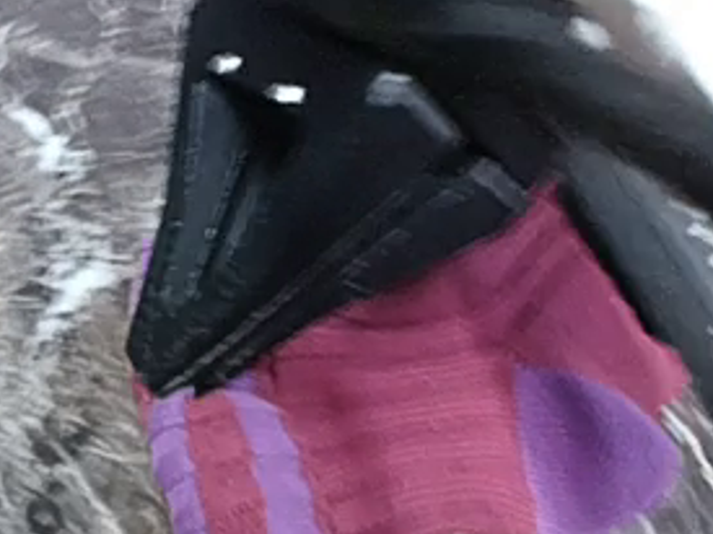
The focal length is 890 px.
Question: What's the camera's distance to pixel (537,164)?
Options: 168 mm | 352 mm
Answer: 168 mm

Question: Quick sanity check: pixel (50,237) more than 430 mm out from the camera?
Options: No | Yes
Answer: No

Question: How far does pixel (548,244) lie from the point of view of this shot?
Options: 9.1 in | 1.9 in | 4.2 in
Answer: 9.1 in

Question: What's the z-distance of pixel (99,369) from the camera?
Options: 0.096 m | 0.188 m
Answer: 0.188 m

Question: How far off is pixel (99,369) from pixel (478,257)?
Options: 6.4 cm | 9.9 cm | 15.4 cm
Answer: 9.9 cm

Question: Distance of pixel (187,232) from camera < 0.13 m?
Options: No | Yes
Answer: No

